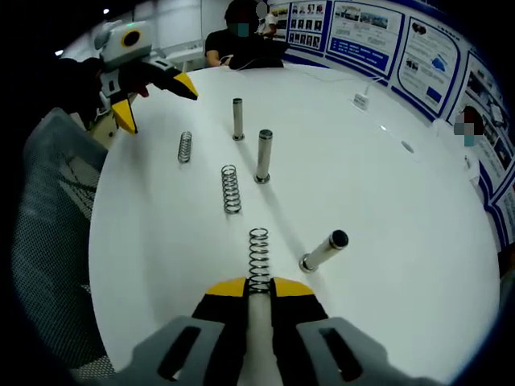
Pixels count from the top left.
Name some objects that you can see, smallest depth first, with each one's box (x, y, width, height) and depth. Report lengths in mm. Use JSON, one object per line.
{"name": "silver metal rod", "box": [299, 230, 49, 43], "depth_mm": 83}
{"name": "silver metal rod", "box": [254, 129, 19, 54], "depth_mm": 169}
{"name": "silver metal rod", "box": [233, 98, 12, 43], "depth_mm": 213}
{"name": "white power strip", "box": [353, 93, 16, 18], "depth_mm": 322}

